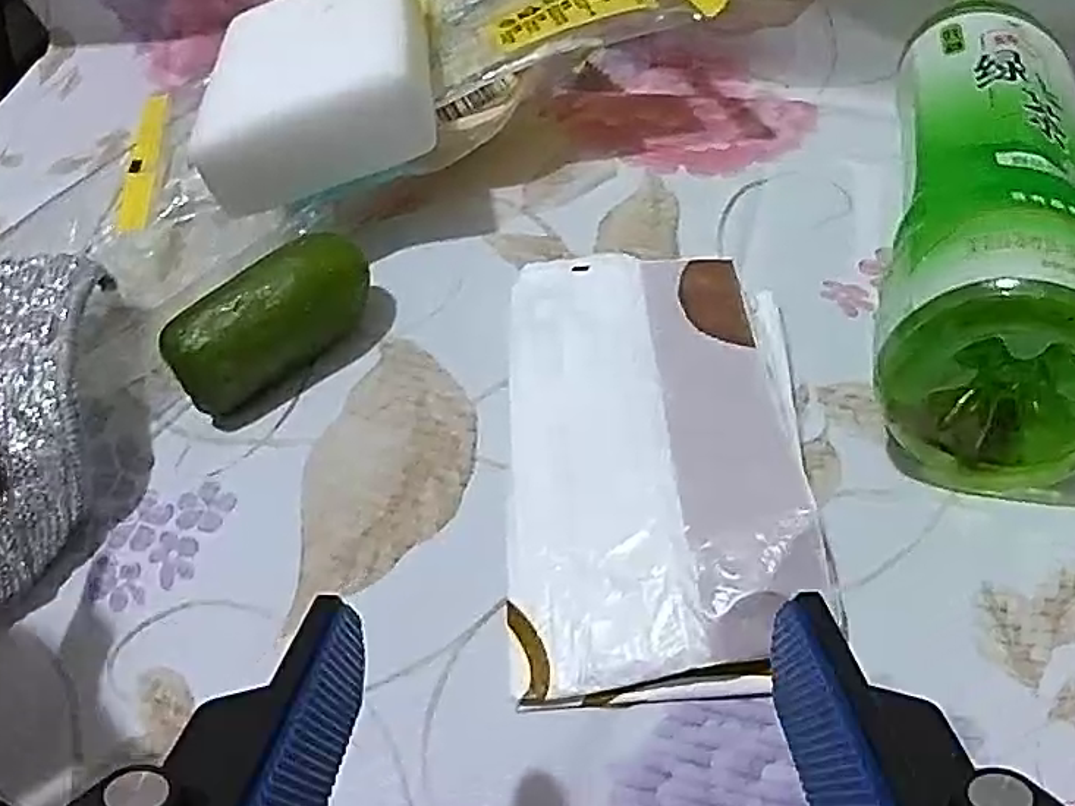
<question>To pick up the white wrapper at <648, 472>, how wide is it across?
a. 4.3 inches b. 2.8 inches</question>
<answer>b. 2.8 inches</answer>
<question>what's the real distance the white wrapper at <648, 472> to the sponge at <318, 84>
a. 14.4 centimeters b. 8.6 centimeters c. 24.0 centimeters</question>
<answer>a. 14.4 centimeters</answer>
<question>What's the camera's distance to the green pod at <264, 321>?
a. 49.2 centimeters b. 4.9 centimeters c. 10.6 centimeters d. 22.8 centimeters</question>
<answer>d. 22.8 centimeters</answer>
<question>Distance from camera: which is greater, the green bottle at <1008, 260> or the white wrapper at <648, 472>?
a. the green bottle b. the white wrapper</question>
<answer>b. the white wrapper</answer>
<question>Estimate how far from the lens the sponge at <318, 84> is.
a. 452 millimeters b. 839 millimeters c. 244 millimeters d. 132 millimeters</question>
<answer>c. 244 millimeters</answer>
